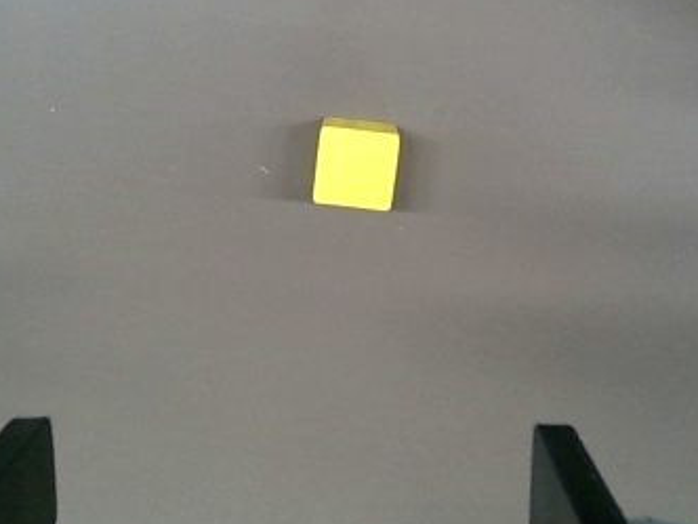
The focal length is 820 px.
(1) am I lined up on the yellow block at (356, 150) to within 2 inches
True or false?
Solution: True.
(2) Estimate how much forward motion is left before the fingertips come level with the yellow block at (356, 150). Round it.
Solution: 14 inches.
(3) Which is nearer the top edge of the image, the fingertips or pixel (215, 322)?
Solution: Pixel (215, 322).
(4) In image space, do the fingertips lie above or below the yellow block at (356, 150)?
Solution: Below.
